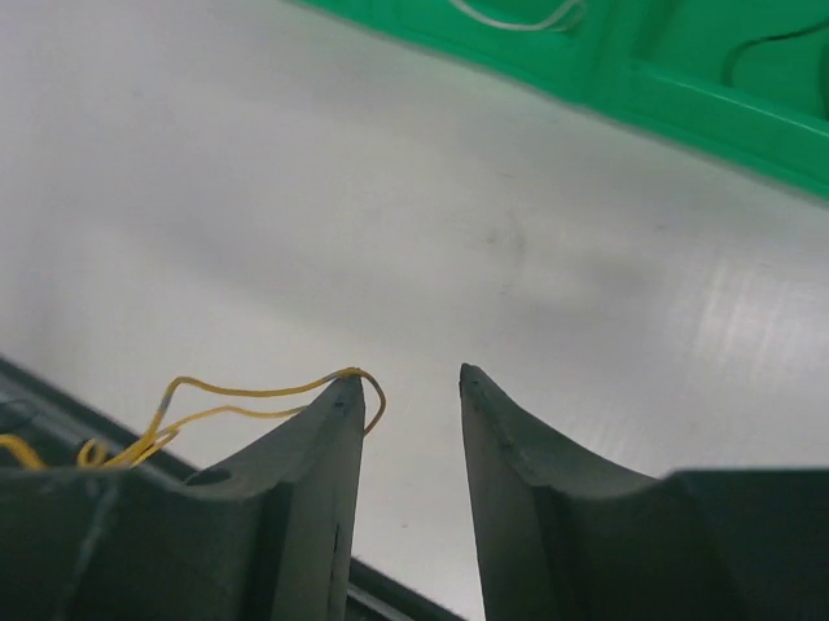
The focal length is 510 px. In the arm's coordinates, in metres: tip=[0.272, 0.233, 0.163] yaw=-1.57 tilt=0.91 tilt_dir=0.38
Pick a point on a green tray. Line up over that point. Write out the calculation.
Green tray: pixel (643, 61)
Where the gripper would land: (530, 333)
Error right in the picture ~ 0.058 m
Error up in the picture ~ 0.116 m
Picture right, in the arm's axes = (cos(yaw), sin(yaw)) = (cos(-1.57), sin(-1.57)) = (0.001, -1.000)
Picture up, in the arm's axes = (-sin(yaw), cos(yaw)) = (1.000, 0.001)
Move = error right * picture right + error up * picture up = 0.058 * (0.001, -1.000) + 0.116 * (1.000, 0.001) = (0.116, -0.058) m
Goal = tip + move = (0.272, 0.233) + (0.116, -0.058) = (0.388, 0.175) m
Length of the move = sqrt(0.116**2 + (-0.058)**2) = 0.130 m
Lined up already (within 0.02 m)? 0.130 >= 0.02, so no
